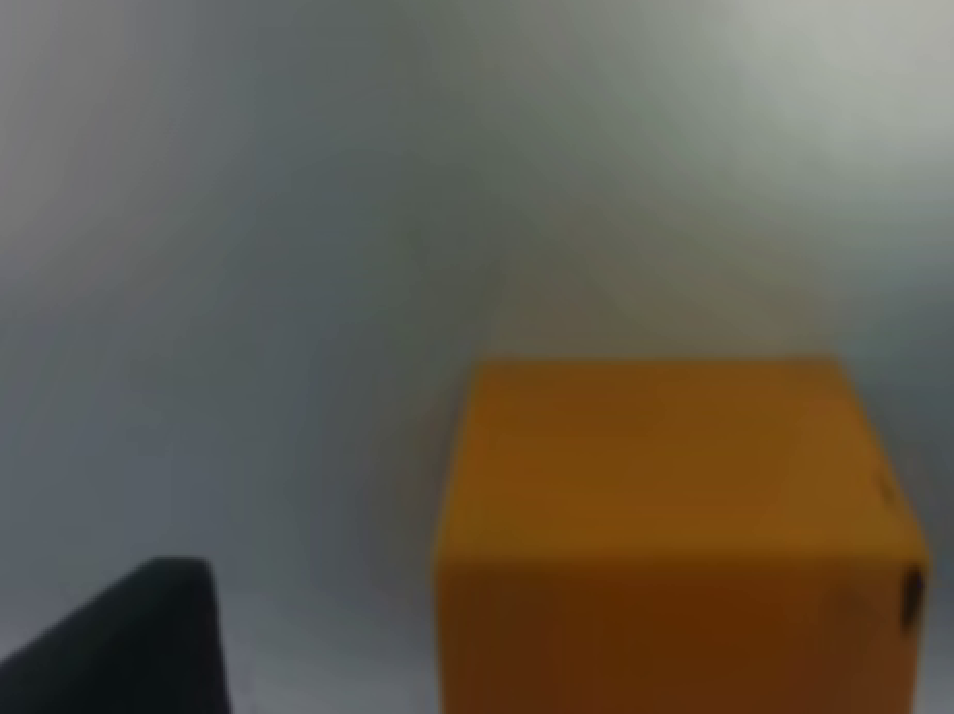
Does the robot need to move its hand up or down, as its camera sees things, to point at the loose orange cube?
=> Up.
